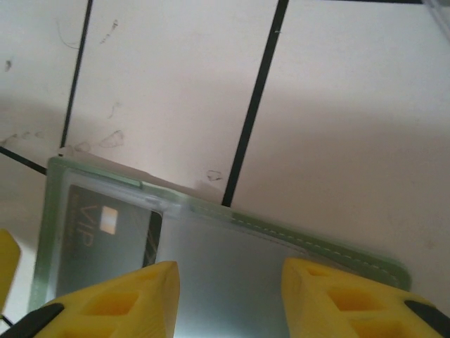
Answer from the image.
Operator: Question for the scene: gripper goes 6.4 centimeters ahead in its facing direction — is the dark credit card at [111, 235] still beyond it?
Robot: No
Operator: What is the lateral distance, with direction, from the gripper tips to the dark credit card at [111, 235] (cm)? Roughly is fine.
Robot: Left: 6 centimeters
